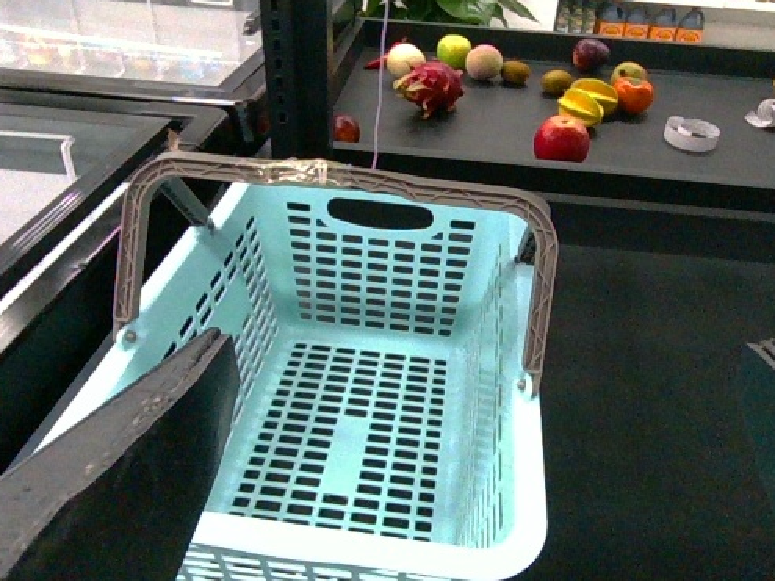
The side offset from the fingertips to the raised grey-brown handle at (326,176) works out to 7.2 cm left.
Moving straight along its axis, the tool tip reaches the level of the raised grey-brown handle at (326,176) after 28.9 cm.
